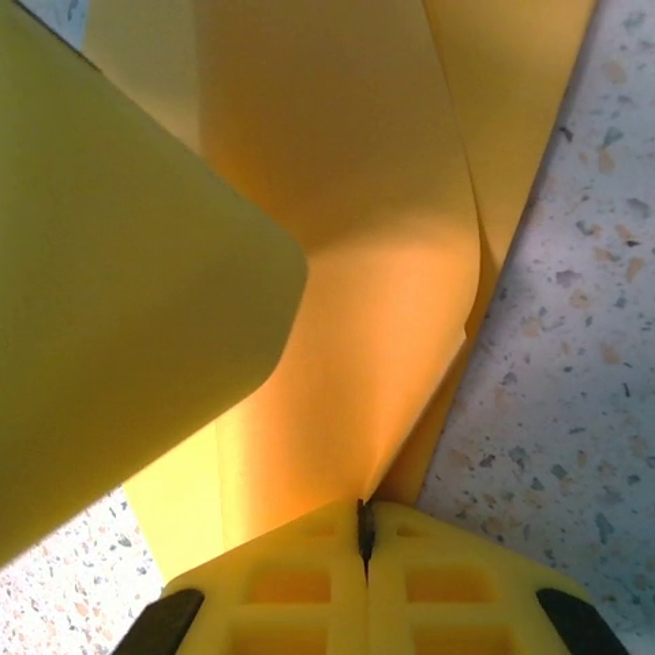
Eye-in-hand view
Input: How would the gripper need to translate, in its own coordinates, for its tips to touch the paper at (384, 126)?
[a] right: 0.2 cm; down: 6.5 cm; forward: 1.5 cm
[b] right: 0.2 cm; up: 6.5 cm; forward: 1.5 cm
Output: b
